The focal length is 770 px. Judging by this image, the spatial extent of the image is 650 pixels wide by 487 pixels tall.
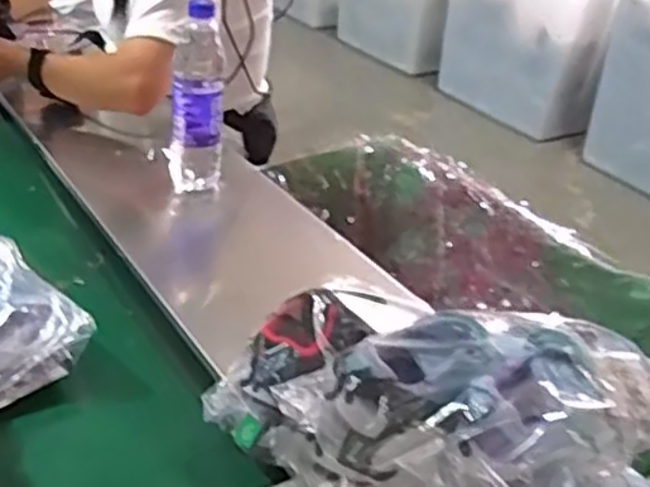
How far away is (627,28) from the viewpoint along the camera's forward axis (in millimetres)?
2701

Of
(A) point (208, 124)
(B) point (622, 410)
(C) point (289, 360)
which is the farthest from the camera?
(A) point (208, 124)

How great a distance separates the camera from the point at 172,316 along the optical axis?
80.6 centimetres

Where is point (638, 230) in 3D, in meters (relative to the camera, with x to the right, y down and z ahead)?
(1.032, -0.036, 2.788)

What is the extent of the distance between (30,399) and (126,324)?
0.521 feet

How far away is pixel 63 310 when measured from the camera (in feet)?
2.180

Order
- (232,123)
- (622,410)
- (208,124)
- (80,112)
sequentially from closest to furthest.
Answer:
(622,410)
(208,124)
(80,112)
(232,123)

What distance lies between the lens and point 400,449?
0.504m

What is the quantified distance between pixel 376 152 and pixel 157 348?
711 mm

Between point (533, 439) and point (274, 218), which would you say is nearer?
point (533, 439)

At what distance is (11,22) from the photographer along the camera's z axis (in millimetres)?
1289

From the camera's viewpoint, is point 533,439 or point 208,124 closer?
point 533,439

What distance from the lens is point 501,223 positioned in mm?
1228

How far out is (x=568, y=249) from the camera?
1.169 metres

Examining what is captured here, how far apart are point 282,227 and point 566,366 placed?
491 mm

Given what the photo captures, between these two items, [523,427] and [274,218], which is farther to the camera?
[274,218]

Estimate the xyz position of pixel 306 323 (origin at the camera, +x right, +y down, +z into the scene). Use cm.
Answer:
(-1.8, 6.7, 64.1)

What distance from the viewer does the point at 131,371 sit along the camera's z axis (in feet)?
2.390

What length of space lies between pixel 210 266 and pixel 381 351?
0.507 m

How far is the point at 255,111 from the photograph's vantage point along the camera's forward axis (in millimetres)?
1365

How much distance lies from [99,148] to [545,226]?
658 mm

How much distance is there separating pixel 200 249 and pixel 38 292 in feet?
1.117

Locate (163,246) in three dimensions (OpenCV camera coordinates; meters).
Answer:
(-0.220, 0.005, 1.023)
